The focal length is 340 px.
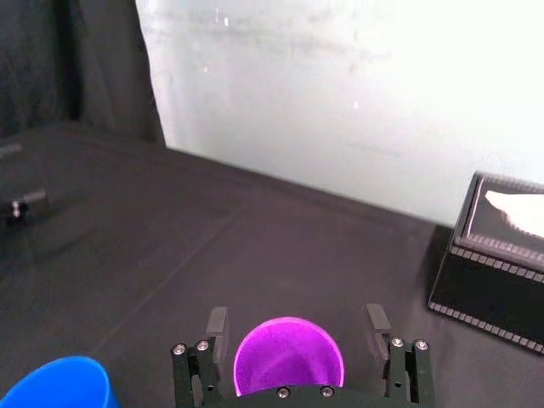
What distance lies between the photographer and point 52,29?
2.312 feet

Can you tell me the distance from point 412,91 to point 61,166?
65.5cm

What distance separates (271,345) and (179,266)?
0.664 ft

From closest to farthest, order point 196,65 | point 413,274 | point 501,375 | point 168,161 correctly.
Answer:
1. point 501,375
2. point 413,274
3. point 168,161
4. point 196,65

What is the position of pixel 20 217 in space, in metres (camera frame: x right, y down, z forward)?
(-0.248, 0.008, 0.323)

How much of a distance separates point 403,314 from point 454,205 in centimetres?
44.3

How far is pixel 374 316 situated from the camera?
165mm

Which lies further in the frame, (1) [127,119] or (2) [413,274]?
(1) [127,119]

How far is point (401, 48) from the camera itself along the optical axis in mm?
584

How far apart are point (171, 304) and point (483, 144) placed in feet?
1.908

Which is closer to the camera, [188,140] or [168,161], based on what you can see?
[168,161]

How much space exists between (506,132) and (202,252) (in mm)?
539

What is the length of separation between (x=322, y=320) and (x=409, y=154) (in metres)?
0.472

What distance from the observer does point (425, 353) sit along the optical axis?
14.6 centimetres

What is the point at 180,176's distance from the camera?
1.837 feet

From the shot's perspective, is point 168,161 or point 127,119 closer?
point 168,161

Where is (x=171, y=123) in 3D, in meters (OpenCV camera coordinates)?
(-0.320, -0.264, 1.027)

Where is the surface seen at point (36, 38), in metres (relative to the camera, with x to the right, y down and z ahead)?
(-0.497, -0.356, 0.692)

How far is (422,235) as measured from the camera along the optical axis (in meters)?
0.421

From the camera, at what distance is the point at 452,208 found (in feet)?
2.265

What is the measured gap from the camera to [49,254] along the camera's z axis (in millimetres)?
415

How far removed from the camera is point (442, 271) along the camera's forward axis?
0.297 m

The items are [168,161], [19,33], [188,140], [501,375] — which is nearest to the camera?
[501,375]
